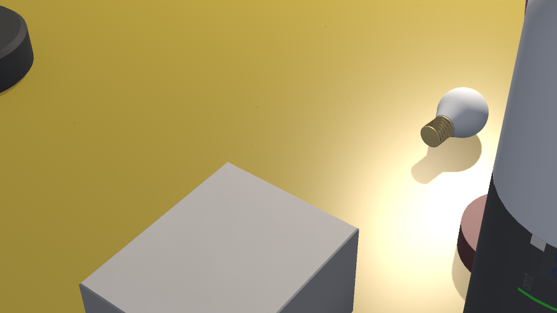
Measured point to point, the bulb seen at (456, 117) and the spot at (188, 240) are 23.4 cm apart.
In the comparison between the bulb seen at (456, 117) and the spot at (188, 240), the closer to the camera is the spot at (188, 240).
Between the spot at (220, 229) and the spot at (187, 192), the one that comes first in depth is the spot at (220, 229).
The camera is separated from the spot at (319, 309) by 45.1 cm.
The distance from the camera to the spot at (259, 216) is 45.7 cm.
